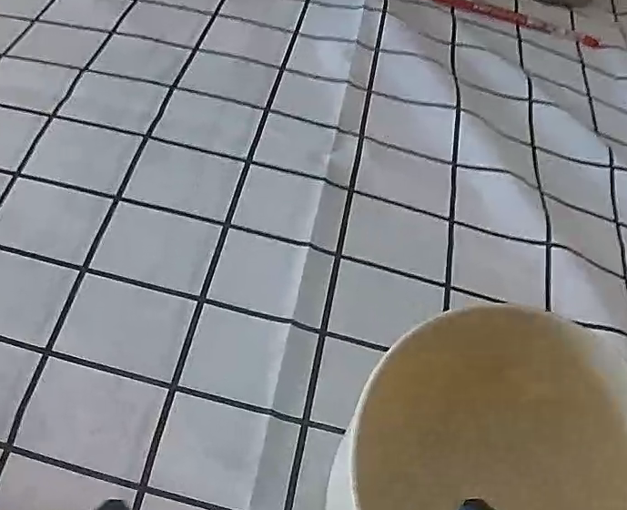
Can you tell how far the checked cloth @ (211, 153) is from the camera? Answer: 30.2 centimetres
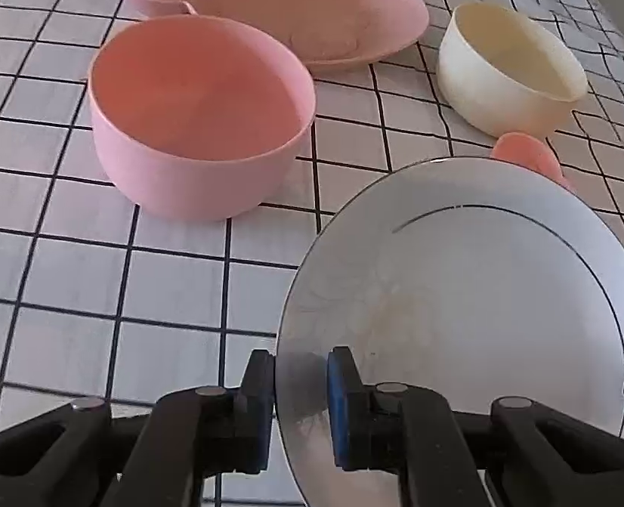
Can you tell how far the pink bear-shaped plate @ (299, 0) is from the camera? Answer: 42.1 centimetres
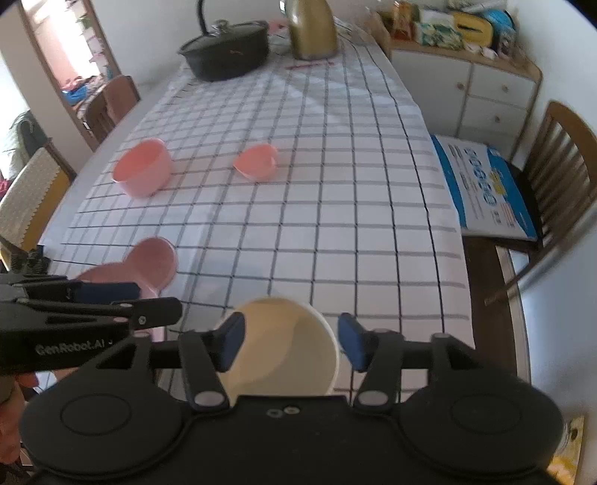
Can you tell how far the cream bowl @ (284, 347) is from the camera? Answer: 26.3 centimetres
